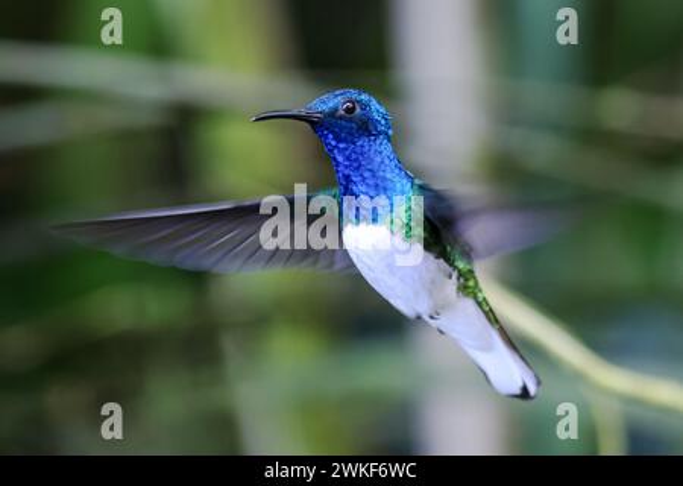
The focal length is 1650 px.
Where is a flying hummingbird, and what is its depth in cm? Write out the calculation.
Location: (380, 268)
Edge pixels: (56, 227), (525, 245)
Apparent size = √((525 − 56)² + (245 − 227)²) = 469 px
Physical size ≈ 12.0 cm
Distance = focal length × physical size / apparent size = 1650 × 12.0 / 469 = 42.2 cm
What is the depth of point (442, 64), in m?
0.574
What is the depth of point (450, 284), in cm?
43.8
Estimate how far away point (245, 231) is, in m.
0.443
